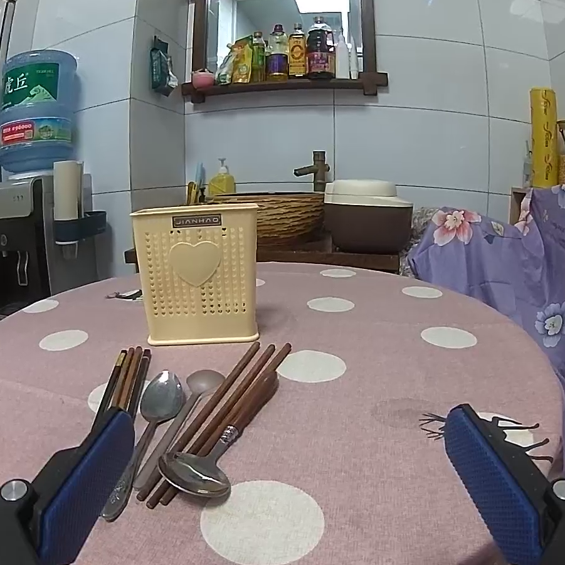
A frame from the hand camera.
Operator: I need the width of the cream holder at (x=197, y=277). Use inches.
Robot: approx. 5.2 in
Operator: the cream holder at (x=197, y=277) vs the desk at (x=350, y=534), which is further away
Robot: the cream holder
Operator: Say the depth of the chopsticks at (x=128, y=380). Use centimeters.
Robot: approx. 34.1 cm
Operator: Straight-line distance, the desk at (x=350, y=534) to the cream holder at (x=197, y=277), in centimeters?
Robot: approx. 31.1 cm
